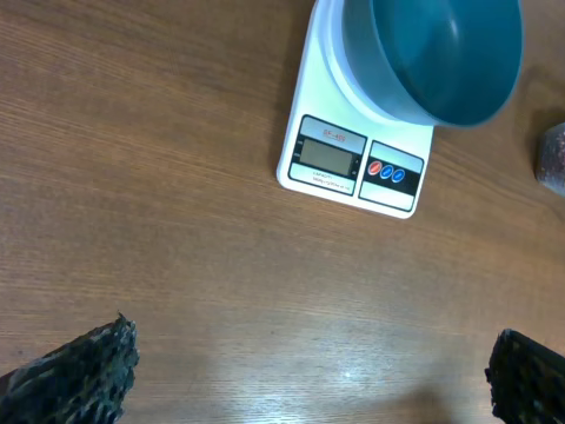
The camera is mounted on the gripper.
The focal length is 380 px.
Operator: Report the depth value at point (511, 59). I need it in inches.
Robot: about 12 inches
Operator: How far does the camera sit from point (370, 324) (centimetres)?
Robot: about 38 centimetres
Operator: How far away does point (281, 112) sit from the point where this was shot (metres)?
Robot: about 0.33 metres
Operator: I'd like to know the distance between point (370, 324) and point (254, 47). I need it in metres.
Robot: about 0.28 metres
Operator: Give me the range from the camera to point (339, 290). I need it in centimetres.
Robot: about 36 centimetres
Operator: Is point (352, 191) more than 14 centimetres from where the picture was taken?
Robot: yes
